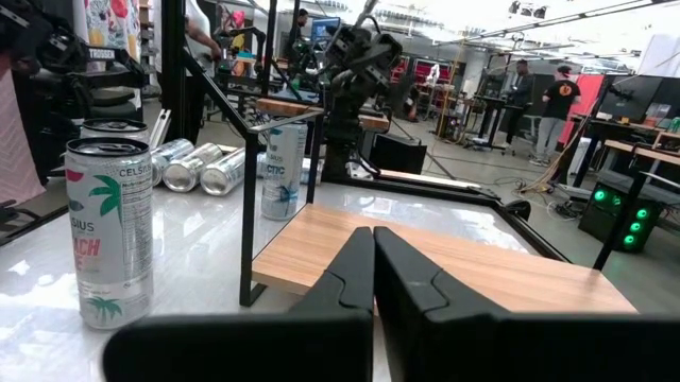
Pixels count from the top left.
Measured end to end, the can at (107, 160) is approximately 0.162 m.
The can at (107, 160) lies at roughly 0.247 m from the camera.
